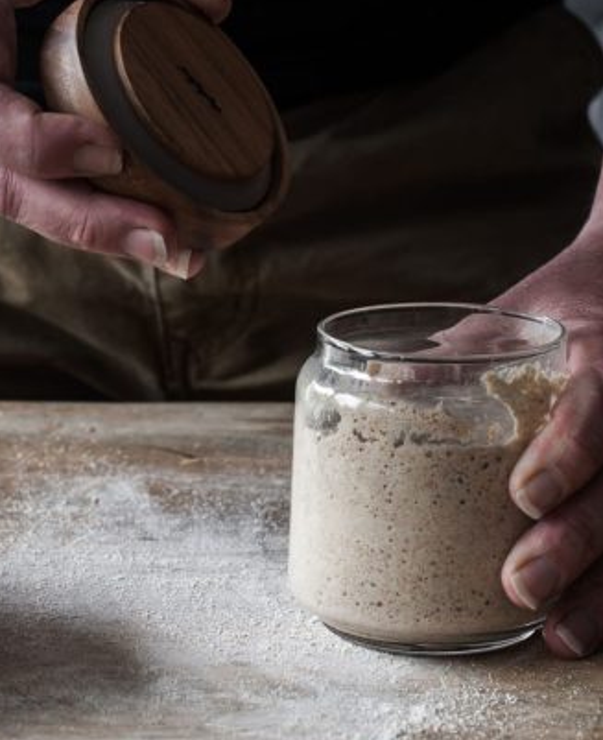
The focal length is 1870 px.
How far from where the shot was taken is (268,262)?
121 centimetres

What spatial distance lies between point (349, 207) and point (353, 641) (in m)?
0.51

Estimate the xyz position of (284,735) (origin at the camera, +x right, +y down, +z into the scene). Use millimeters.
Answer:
(-6, 134, 698)

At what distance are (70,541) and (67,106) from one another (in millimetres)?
232

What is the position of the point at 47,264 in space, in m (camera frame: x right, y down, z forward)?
(-0.16, -0.07, 1.18)

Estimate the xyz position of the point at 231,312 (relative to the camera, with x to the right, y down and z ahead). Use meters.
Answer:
(-0.05, -0.04, 1.21)

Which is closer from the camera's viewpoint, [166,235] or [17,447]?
[166,235]

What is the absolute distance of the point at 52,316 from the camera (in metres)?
1.19

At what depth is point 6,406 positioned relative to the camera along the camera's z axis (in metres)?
1.06

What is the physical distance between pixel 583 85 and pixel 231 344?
0.32 m

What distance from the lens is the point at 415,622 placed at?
2.48 feet

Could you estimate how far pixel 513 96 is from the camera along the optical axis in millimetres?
1273

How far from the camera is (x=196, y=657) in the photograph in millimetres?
761

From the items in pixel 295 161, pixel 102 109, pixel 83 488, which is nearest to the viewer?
pixel 102 109

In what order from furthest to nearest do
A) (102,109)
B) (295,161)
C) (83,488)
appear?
(295,161)
(83,488)
(102,109)

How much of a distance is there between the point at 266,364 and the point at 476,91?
9.3 inches

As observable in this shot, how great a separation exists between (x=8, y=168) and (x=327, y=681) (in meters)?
0.24

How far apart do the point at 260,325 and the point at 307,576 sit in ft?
1.50

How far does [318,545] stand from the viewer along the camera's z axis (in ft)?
2.52

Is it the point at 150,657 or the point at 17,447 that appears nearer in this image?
the point at 150,657

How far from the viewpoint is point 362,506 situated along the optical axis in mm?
751

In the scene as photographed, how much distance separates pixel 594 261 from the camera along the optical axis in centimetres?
88

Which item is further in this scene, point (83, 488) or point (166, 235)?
point (83, 488)
